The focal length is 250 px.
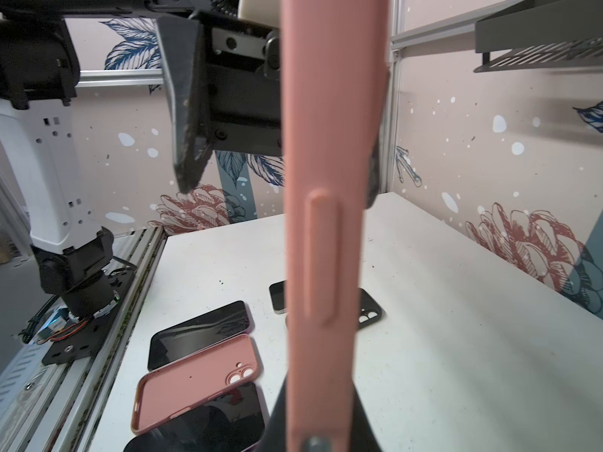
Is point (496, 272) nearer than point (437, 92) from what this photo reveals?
Yes

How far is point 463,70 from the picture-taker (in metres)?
0.540

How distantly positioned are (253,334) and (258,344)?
0.021 metres

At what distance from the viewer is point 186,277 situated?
0.552 meters

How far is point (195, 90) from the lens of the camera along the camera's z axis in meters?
0.111

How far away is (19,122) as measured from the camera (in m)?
0.307

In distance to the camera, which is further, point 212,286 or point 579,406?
point 212,286

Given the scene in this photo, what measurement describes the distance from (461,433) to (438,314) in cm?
16.4

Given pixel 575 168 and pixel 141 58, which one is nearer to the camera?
pixel 575 168

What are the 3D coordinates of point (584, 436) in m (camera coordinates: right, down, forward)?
(0.299, 0.208, 0.251)

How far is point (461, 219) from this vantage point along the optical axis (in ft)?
2.002

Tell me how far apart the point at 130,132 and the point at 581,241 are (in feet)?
3.157

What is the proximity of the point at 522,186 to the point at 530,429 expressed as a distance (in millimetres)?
387

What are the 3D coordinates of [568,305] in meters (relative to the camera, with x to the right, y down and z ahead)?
(0.437, 0.122, 0.387)

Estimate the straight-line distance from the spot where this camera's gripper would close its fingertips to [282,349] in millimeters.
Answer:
314

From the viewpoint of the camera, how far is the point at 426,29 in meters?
0.554

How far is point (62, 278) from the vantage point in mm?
407

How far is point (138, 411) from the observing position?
33.1cm

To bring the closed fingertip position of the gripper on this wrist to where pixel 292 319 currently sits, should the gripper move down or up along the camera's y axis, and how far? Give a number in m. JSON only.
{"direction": "up", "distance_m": 0.034}

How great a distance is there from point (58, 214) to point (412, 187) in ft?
2.601

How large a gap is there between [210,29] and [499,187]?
59.6 centimetres

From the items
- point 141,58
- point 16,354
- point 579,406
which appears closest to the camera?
point 579,406

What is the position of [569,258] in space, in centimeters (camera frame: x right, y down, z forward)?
(46.0, 5.2, 40.5)

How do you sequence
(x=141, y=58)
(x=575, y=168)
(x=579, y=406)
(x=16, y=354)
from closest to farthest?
1. (x=579, y=406)
2. (x=575, y=168)
3. (x=16, y=354)
4. (x=141, y=58)

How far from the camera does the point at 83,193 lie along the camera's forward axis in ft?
1.292

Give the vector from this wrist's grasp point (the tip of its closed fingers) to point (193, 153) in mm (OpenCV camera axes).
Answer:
(-49, -77, 12)

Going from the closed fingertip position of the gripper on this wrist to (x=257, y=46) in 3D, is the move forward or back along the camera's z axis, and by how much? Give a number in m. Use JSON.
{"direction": "forward", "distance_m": 0.051}
